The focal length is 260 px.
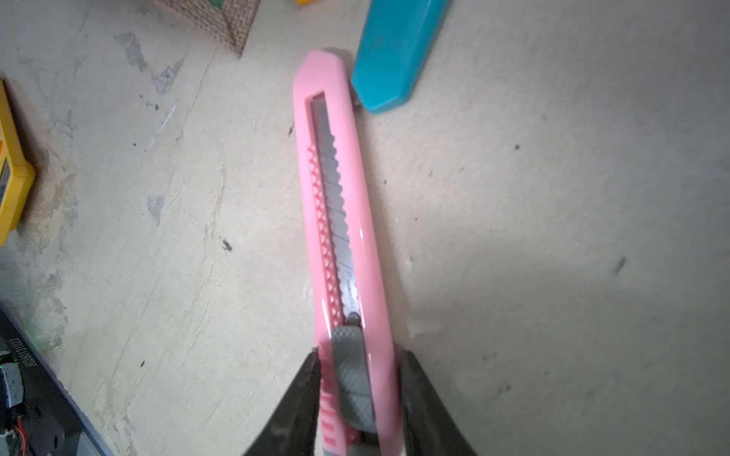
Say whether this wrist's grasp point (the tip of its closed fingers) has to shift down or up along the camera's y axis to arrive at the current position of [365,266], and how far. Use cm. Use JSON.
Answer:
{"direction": "up", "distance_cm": 3.6}

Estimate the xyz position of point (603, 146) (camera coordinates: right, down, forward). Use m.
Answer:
(0.073, -0.022, 0.077)

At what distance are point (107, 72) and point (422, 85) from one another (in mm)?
218

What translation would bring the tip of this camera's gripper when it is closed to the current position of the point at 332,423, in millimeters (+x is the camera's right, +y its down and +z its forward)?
(-11, 20, 3)

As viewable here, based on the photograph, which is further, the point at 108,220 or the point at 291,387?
the point at 108,220

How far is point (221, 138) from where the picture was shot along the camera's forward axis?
136 mm

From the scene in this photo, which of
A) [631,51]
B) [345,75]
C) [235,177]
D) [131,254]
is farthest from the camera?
[131,254]

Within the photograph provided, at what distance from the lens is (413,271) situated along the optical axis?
9.9 cm

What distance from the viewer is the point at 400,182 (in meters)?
0.100

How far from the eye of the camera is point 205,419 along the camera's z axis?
146 millimetres

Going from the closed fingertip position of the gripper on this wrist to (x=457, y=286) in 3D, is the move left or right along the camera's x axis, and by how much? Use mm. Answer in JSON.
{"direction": "right", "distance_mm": 35}

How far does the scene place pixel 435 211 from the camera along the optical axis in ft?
0.313

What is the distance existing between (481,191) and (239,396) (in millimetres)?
150

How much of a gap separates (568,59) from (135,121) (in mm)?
227

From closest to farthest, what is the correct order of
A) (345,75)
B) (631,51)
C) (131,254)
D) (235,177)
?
(631,51) → (345,75) → (235,177) → (131,254)

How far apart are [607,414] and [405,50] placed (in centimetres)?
12.5

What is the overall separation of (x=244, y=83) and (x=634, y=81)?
15.0 centimetres

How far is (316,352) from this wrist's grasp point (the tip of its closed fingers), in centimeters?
1.8

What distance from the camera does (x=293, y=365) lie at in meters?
0.122

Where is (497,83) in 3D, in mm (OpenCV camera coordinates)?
(46, -45, 87)

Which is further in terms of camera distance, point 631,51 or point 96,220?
point 96,220

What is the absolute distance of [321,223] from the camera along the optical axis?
10.7cm

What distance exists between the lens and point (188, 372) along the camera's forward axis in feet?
0.495

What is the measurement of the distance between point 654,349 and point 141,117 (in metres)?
0.259

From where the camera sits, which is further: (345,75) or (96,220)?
(96,220)

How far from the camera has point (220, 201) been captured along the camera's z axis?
137mm

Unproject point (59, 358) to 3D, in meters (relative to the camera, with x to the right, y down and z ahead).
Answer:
(-0.256, 0.105, 0.217)
